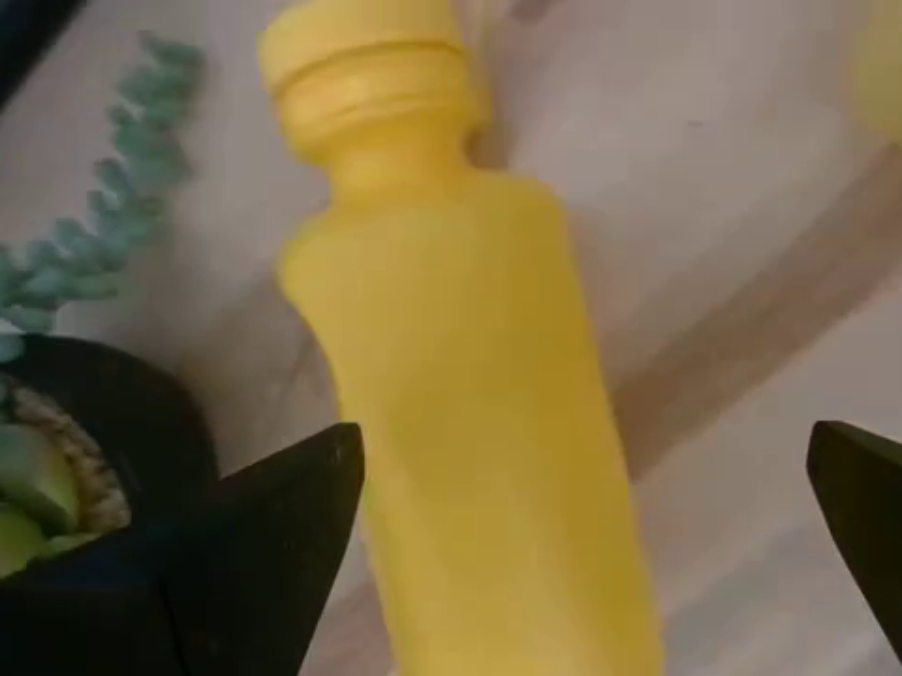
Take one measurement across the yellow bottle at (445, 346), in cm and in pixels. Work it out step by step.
True size ≈ 6.0 cm
Edges: (335, 373), (583, 313)
Size in pixels = √((583 - 335)² + (373 - 313)²) = 255 px
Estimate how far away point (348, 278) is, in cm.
13.0
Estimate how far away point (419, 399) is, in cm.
13.4
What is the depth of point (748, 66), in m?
0.170
